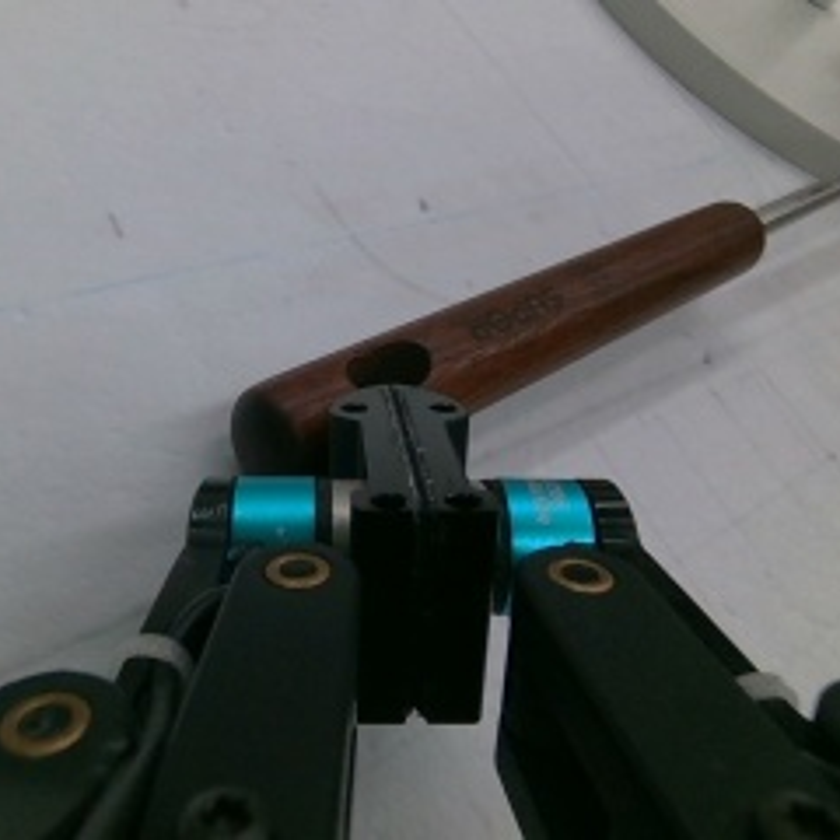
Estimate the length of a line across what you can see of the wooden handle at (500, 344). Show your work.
Actual span ≈ 1.6 cm
Edge pixels: (481, 295), (518, 386)
Apparent span = sqrt((518 - 481)^2 + (386 - 295)^2) = 98 px
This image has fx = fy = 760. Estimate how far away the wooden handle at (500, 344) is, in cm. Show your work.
Distance = focal length * actual span / apparent span = 760 * 1.6 / 98 = 12.4 cm
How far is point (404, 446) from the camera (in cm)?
8.4
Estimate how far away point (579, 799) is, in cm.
6.3
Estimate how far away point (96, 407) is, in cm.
11.1
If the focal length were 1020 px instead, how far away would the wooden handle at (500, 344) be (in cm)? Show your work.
Distance = focal length * actual span / apparent span = 1020 * 1.6 / 98 = 16.7 cm
